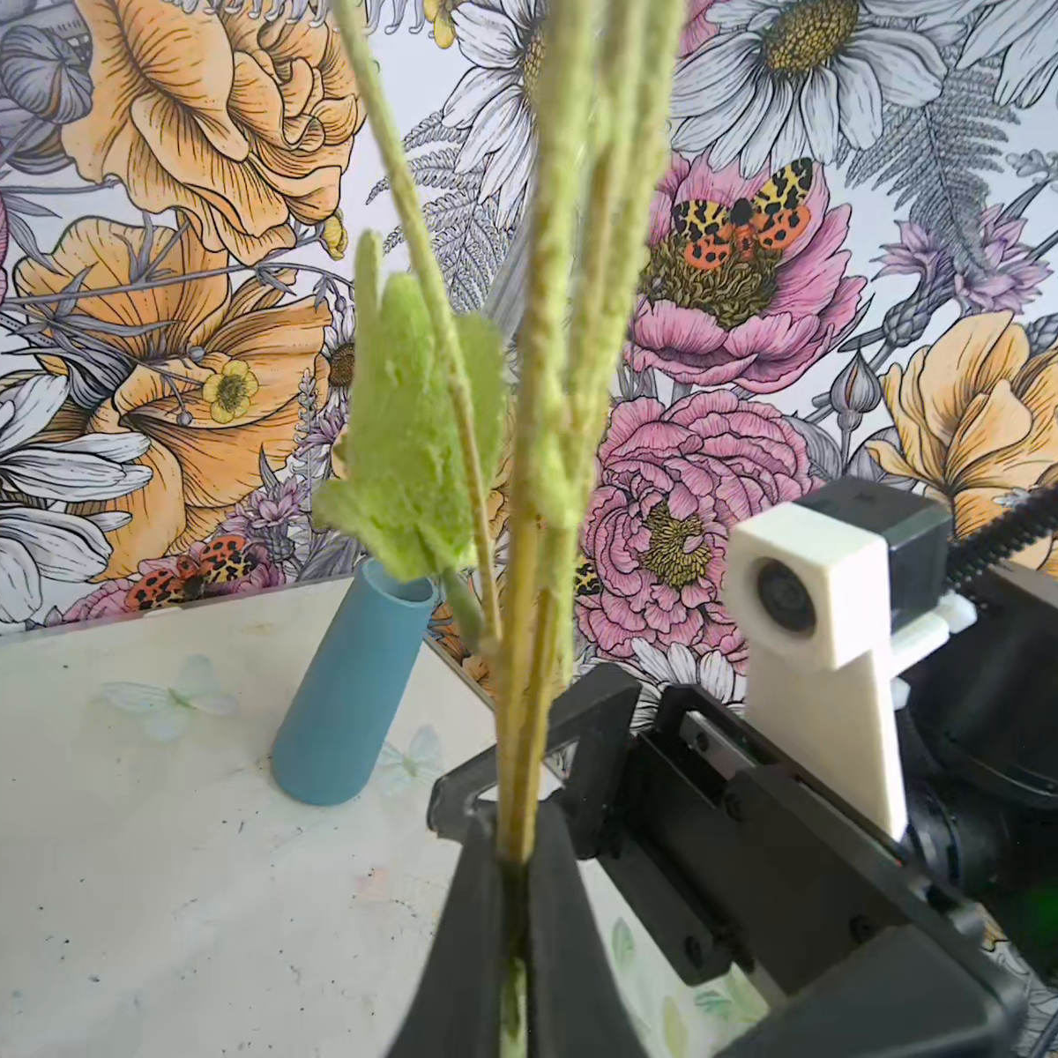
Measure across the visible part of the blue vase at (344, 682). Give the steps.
Physical span ≈ 8.5 cm
Endpoints: (309, 668), (398, 704)
Span in the image = √((398 − 309)² + (704 − 668)²) = 96 px
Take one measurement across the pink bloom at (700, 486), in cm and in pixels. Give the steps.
Physical span ≈ 31.1 cm
Endpoints: (664, 648), (722, 389)
Span in the image = √((722 − 664)² + (648 − 389)²) = 265 px
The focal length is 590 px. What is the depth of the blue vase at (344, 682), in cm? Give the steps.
Depth = focal length × physical span ÷ span in the image = 590 × 8.5 ÷ 96 = 52.2 cm
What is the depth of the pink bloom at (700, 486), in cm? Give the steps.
Depth = focal length × physical span ÷ span in the image = 590 × 31.1 ÷ 265 = 69.2 cm
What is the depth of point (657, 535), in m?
0.761
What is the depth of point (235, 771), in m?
0.550
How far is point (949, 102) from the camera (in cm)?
58.9
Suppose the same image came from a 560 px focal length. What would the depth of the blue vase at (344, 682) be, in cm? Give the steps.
Depth = focal length × physical span ÷ span in the image = 560 × 8.5 ÷ 96 = 49.6 cm
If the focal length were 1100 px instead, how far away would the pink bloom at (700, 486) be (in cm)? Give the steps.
Depth = focal length × physical span ÷ span in the image = 1100 × 31.1 ÷ 265 = 129.1 cm
